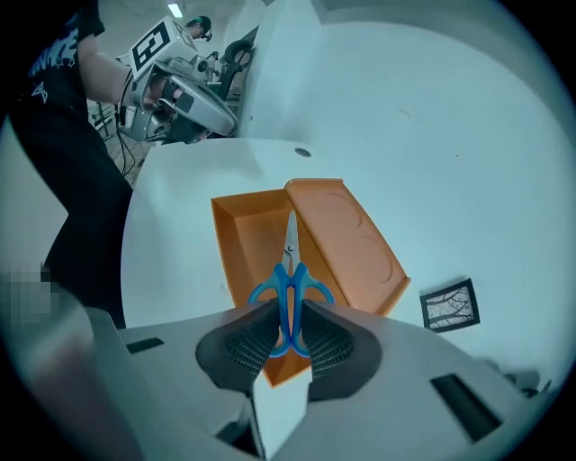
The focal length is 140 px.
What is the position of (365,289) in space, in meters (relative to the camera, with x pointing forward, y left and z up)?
(0.179, -0.115, -0.087)

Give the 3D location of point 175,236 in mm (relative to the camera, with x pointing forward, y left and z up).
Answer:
(201, 203, -9)

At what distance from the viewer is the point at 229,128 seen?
0.13 metres

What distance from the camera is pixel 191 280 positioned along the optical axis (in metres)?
0.18

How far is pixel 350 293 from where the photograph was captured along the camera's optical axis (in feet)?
0.56

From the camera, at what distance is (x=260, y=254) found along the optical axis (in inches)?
8.95

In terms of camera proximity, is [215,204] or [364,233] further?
[364,233]

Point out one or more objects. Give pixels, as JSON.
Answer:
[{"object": "scissors", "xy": [290, 287]}]

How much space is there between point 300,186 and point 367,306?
0.740 feet

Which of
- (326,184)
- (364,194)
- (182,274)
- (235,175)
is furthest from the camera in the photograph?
(364,194)

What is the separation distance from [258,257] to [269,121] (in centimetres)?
82.7

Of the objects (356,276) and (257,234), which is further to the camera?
(257,234)

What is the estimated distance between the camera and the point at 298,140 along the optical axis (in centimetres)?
64.1

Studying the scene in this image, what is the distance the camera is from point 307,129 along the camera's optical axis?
0.57 m

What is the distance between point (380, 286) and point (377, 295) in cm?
1.7

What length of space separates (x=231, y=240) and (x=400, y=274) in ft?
1.03

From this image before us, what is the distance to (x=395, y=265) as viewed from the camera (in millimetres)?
220

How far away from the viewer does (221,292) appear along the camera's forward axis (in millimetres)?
183
